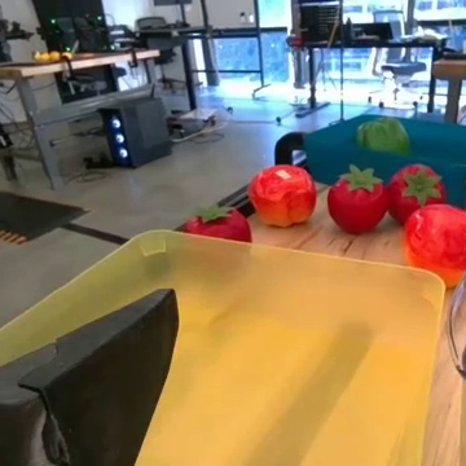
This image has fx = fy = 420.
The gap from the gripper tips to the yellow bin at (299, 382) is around 20 centimetres.
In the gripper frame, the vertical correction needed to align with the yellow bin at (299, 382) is 14 centimetres down.
